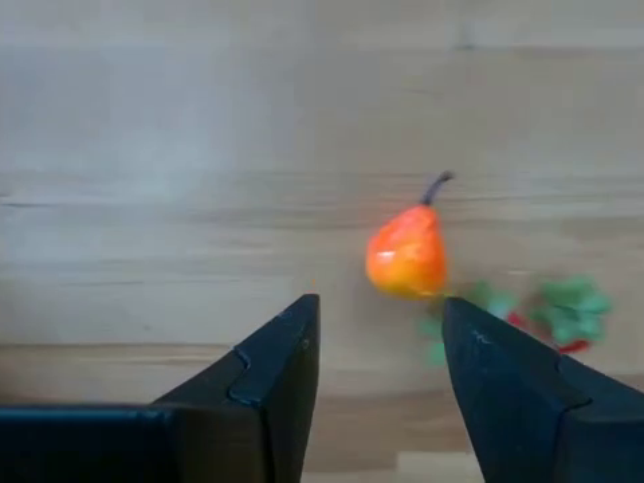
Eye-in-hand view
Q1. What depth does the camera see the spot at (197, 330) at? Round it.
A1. 20 centimetres.

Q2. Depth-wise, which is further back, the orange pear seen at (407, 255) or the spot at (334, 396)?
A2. The spot at (334, 396).

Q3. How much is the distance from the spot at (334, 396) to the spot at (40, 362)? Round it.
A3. 14 centimetres.

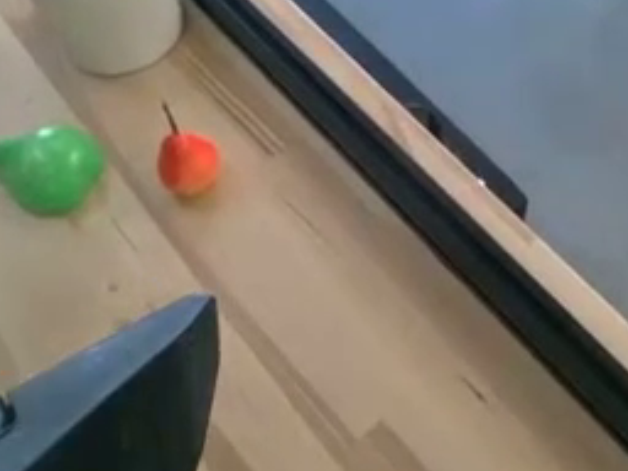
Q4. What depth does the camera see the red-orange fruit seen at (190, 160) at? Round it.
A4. 40 centimetres.

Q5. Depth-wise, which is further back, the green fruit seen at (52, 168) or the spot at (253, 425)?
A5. The green fruit seen at (52, 168).

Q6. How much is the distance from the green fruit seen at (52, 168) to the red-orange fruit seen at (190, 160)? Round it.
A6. 7 centimetres.

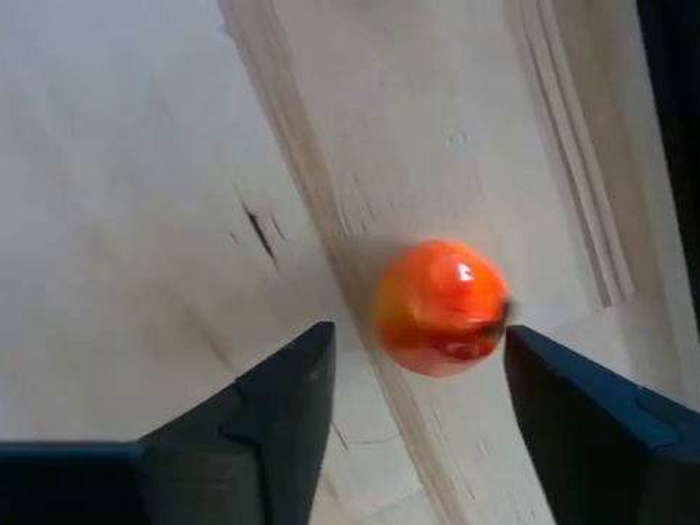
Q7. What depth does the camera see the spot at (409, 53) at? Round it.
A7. 11 centimetres.

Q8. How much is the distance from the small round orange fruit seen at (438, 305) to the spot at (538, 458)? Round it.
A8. 4 centimetres.

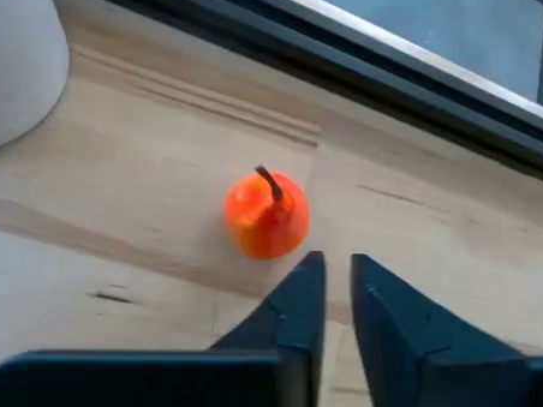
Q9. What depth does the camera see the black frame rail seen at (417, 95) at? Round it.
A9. 17 centimetres.

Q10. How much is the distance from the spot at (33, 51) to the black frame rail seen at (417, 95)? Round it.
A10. 14 centimetres.

